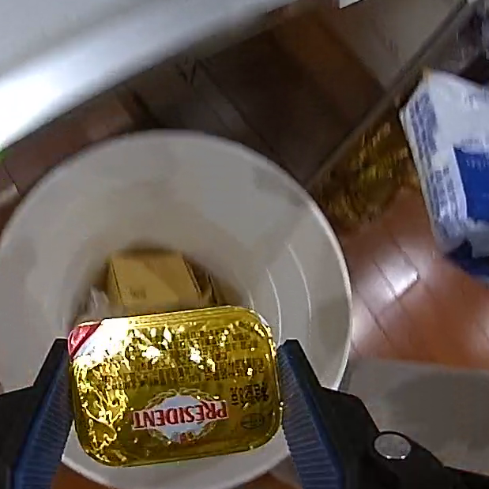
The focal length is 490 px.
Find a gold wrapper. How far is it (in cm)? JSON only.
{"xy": [171, 385], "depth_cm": 10.2}
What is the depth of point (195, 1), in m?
0.143
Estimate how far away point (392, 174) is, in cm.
77.1
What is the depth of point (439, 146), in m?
0.107
